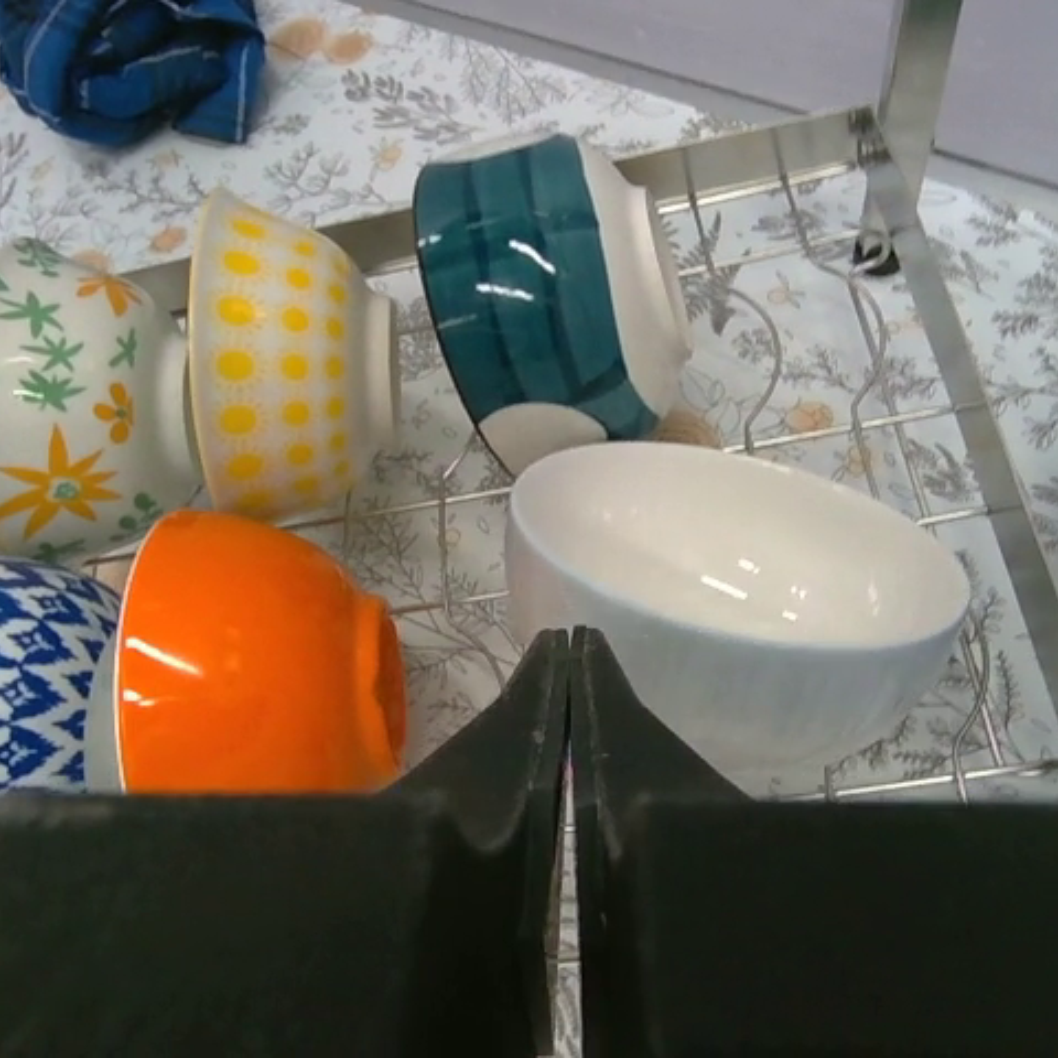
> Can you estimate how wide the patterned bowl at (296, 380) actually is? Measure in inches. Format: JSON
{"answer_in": 2.6}
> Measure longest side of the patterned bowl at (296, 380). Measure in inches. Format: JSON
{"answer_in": 3.7}
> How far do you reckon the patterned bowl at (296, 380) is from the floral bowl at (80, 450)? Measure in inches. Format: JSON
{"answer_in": 3.1}
